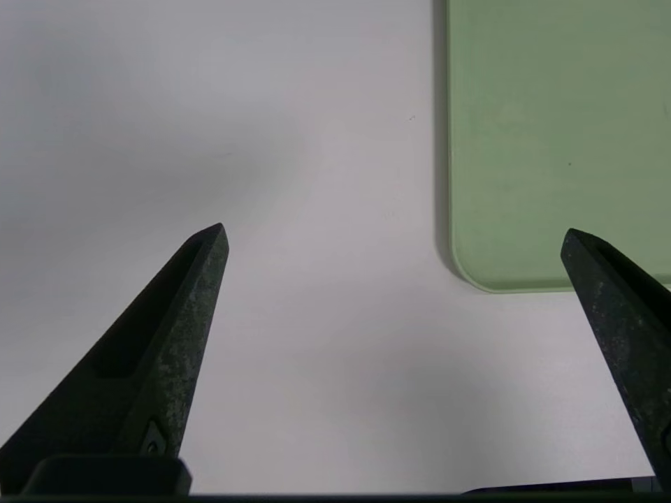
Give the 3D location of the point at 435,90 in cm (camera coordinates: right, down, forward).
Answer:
(6.7, -10.8, 29.9)

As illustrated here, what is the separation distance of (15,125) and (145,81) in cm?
8.6

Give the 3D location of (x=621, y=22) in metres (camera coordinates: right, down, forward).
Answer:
(0.197, -0.158, 0.299)

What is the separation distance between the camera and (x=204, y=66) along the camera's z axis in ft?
0.967

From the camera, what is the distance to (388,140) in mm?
300

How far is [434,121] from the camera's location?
0.985 feet

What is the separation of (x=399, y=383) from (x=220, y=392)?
0.120 meters

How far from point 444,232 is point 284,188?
111 mm

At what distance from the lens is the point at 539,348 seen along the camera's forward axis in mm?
308

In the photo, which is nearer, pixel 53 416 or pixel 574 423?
pixel 53 416

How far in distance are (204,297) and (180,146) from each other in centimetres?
21.6

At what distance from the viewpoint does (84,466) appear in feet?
0.198

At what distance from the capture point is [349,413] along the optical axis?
305mm

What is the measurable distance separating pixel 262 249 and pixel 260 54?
0.417 ft

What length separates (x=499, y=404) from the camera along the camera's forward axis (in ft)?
1.011

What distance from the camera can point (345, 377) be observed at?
0.305 metres

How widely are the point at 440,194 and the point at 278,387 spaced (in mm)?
169

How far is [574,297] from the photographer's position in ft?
1.008

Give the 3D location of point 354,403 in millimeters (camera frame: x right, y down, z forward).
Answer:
(13, 103, 305)

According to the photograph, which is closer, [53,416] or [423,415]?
[53,416]

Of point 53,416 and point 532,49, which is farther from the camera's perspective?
point 532,49
